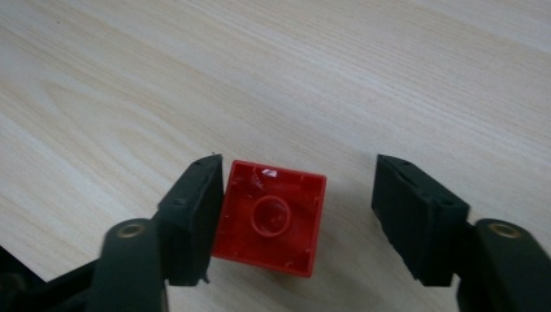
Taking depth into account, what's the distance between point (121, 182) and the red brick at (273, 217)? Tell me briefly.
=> That's roughly 7.2 centimeters.
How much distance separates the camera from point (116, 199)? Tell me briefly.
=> Around 12.0 centimeters.
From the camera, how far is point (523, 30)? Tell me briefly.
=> Estimated at 12.9 centimeters.
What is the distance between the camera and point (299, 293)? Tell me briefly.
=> 10.5 centimeters.
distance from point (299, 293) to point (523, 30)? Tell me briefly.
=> Roughly 15.3 centimeters in a straight line.
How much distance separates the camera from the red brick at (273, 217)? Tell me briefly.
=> I'd say 9.7 centimeters.
